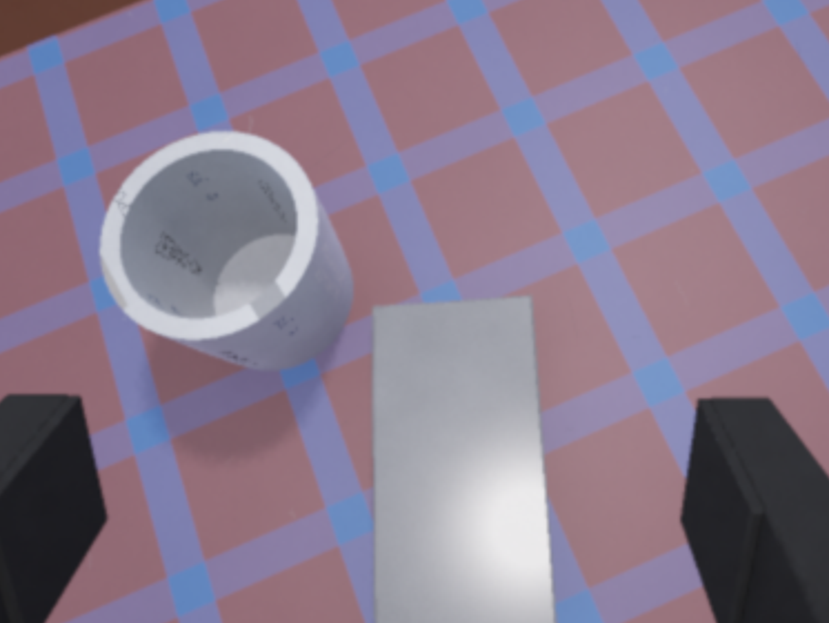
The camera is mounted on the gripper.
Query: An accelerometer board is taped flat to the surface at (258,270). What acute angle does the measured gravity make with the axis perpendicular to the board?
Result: 0°
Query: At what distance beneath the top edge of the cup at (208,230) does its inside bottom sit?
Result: 5 centimetres
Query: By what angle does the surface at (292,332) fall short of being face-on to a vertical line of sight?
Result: 86°
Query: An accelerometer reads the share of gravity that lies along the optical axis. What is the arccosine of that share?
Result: 19°
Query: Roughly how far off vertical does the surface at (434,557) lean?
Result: 90°
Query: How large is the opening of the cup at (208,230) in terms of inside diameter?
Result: 5 centimetres
